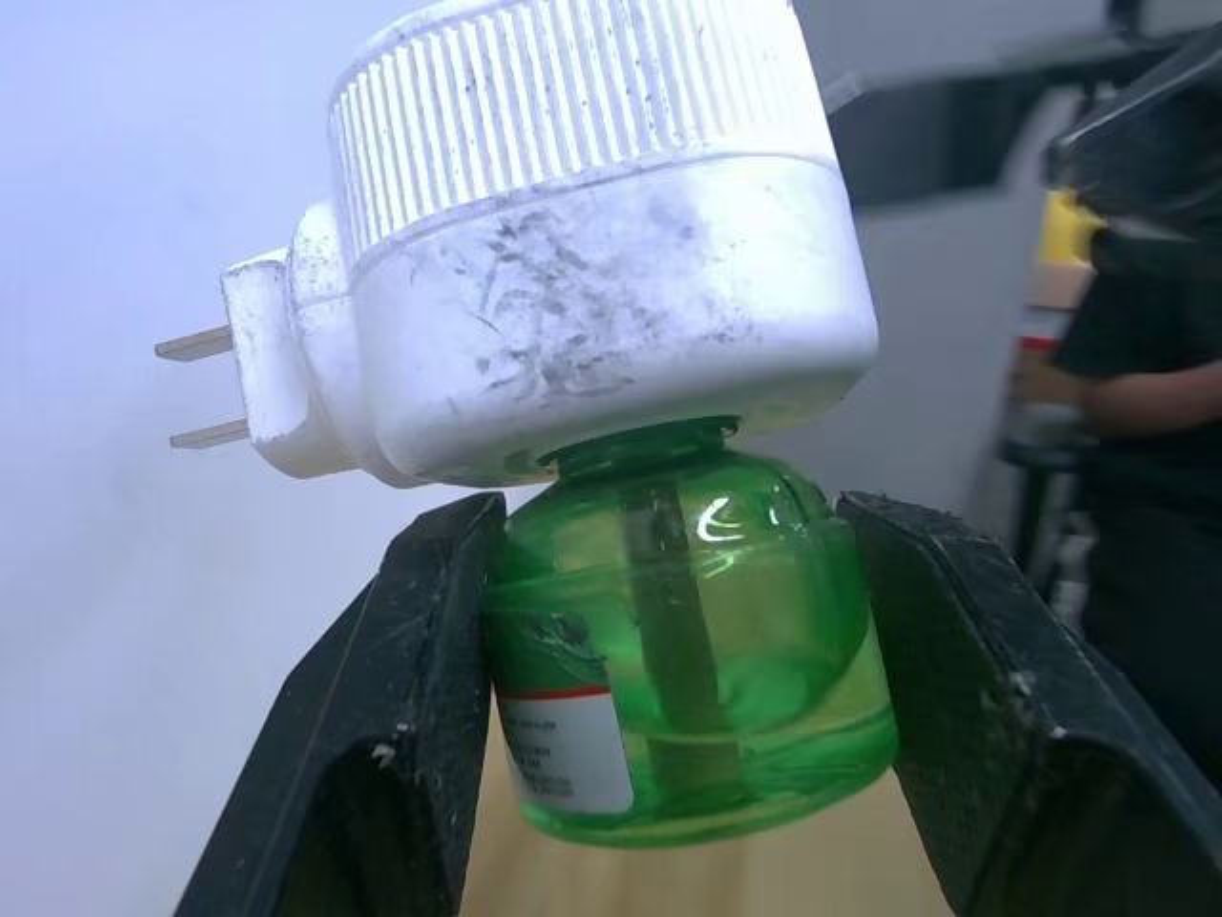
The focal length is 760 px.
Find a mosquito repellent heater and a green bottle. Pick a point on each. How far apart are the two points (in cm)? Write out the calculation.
Mosquito repellent heater: at (571, 247), depth: about 6.6 cm
Green bottle: at (692, 650), depth: about 7.1 cm
Gap across the image: about 3.8 cm
Depth gap = 7.1 - 6.6 = 0.5 cm
Total distance = sqrt(gap across the image^2 + depth gap^2) = sqrt(3.8^2 + 0.5^2) = 3.8 cm
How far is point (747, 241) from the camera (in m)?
0.068
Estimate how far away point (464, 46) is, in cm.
6.8
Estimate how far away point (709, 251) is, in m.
0.067
